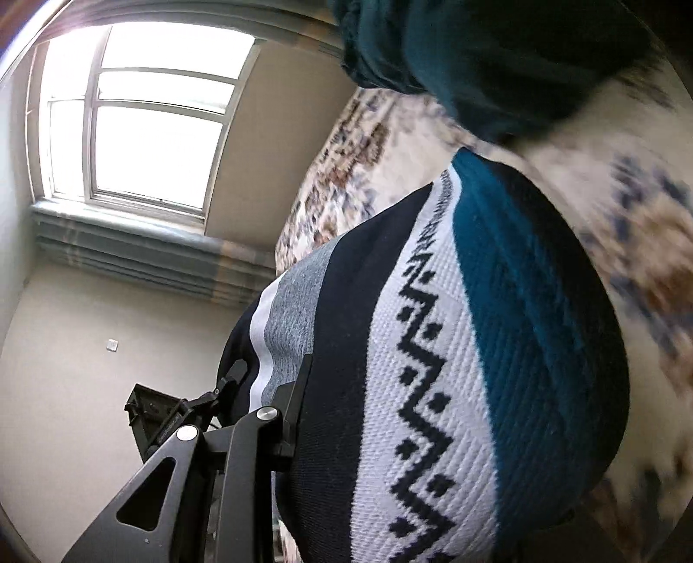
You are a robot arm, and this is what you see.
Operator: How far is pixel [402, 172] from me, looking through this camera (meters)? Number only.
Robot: 0.524
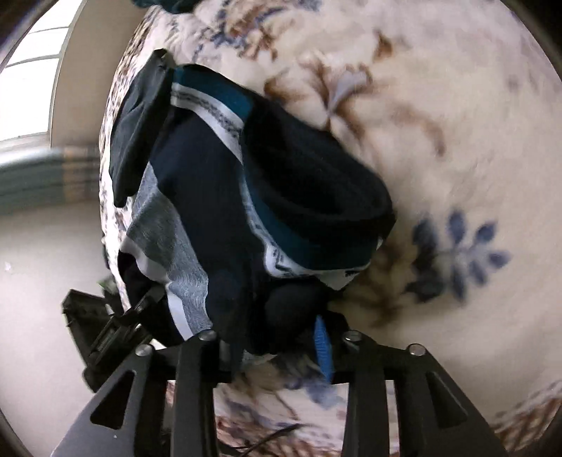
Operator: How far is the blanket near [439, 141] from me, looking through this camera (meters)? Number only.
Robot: 0.103
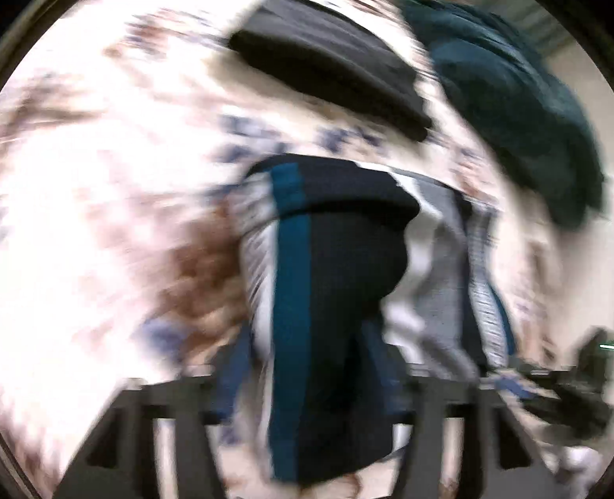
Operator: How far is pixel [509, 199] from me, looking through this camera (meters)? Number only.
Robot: 0.416
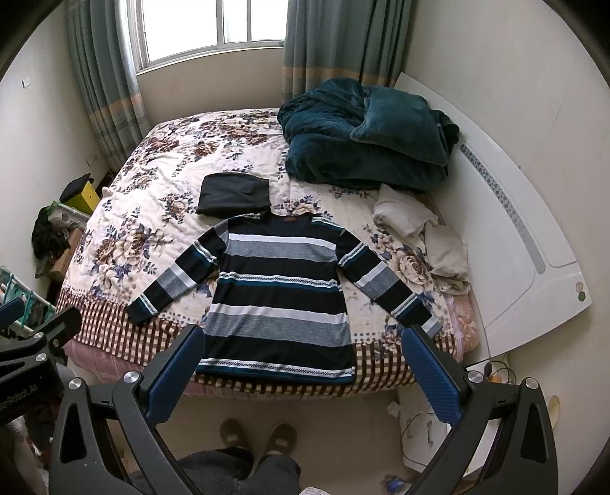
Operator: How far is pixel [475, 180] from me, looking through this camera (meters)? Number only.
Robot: 0.678
